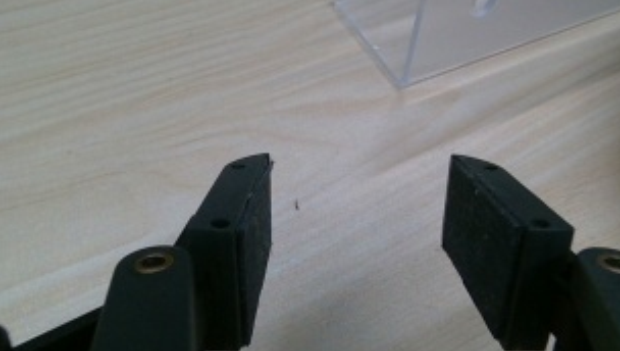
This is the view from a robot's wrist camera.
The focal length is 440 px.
Q: What distance separates pixel (614, 96) from the camera? Reply in plain English.
A: Pixel (614, 96) sits 0.182 metres from the camera.
Q: Which is closer to the camera if you compare pixel (127, 209) and pixel (304, 27)? Reply in plain English.
A: Of pixel (127, 209) and pixel (304, 27), the shallower in depth is pixel (127, 209).
Q: How far off is pixel (551, 331) from whoever took this picture? Reply in plain English.
A: Seen from the camera, pixel (551, 331) lies at a depth of 0.077 metres.
Q: Find the depth of pixel (539, 52). Reply in plain English.
A: The range from the camera to pixel (539, 52) is 0.196 metres.
Q: Find which of pixel (119, 174) and pixel (455, 84) lies farther from the camera. Reply in plain English.
A: Given pixel (119, 174) and pixel (455, 84), the farther one from the lens is pixel (455, 84).
Q: If I drew a straight line from pixel (119, 174) to pixel (127, 209), how long would it be? Reply in plain English.
A: The vector from pixel (119, 174) to pixel (127, 209) has a length of 0.015 metres.
